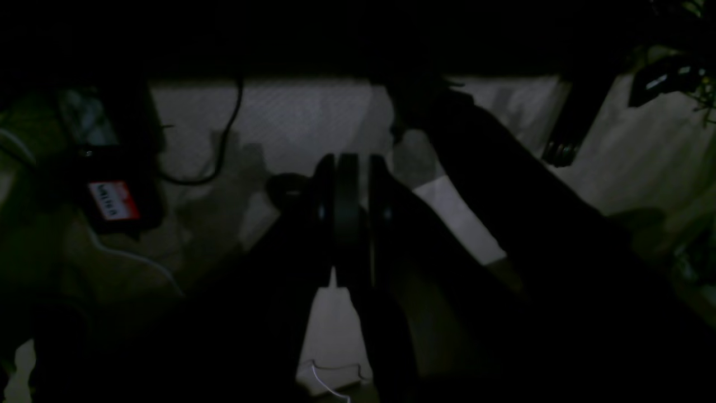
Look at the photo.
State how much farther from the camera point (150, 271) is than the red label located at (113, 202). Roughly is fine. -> 10 centimetres
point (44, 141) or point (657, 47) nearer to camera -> point (44, 141)
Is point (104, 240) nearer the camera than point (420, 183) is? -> yes
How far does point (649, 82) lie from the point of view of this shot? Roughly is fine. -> 58 centimetres
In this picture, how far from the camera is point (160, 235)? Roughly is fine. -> 45 centimetres
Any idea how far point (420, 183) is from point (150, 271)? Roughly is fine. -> 47 centimetres
